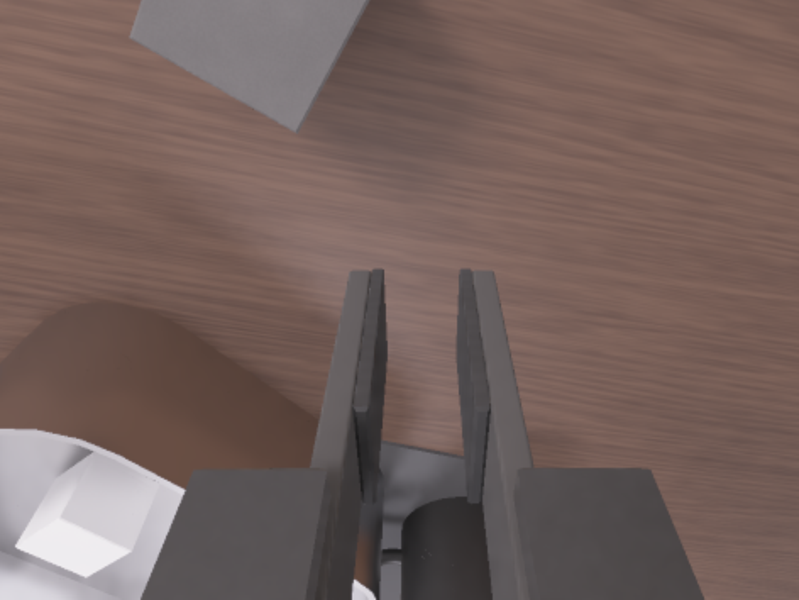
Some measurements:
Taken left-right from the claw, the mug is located 15 millimeters to the right.
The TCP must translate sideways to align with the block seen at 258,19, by 47 millimeters to the left.
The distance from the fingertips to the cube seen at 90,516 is 315 millimeters.
